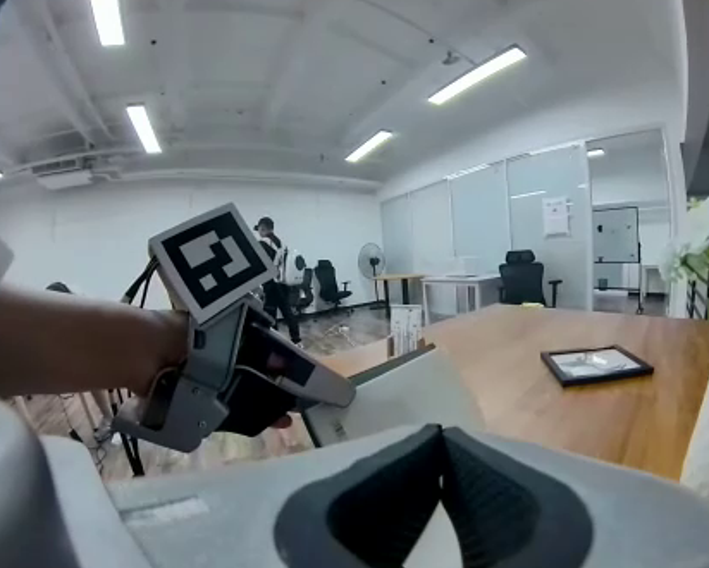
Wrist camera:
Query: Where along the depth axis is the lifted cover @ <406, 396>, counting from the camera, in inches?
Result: 10
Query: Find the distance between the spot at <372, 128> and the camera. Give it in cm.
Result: 435
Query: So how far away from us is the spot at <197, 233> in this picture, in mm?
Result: 174
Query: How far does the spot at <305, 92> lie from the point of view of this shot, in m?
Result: 3.57
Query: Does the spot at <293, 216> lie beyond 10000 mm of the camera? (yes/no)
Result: No
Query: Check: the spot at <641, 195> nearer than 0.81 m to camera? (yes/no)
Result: No
